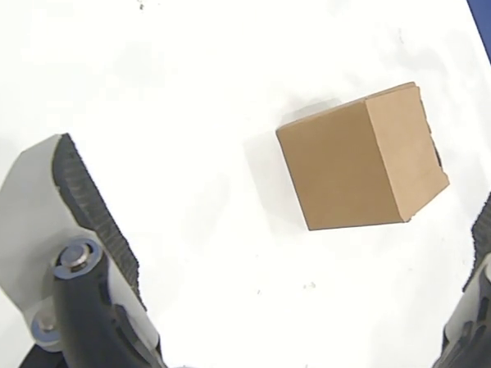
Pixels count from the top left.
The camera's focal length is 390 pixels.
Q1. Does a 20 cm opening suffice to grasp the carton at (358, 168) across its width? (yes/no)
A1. yes

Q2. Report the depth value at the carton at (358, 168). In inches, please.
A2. 10.4 in

